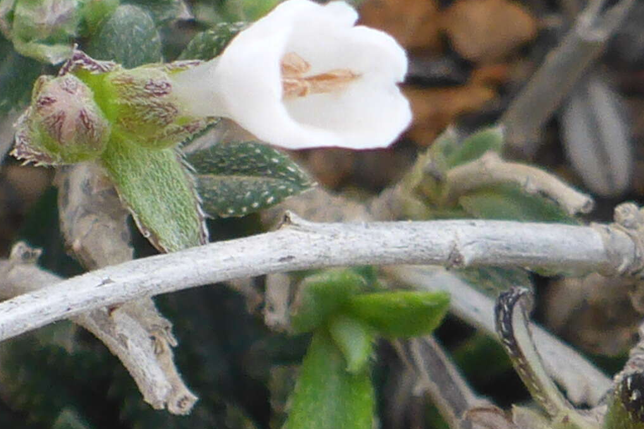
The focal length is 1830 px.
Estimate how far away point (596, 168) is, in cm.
13.5
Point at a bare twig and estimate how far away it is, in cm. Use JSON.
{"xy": [127, 290], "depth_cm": 9.2}
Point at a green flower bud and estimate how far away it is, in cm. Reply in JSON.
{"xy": [61, 123], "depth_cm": 9.4}
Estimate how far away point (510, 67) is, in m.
0.143
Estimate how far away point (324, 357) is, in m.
0.107
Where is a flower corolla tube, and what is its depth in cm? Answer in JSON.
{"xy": [306, 81], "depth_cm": 9.7}
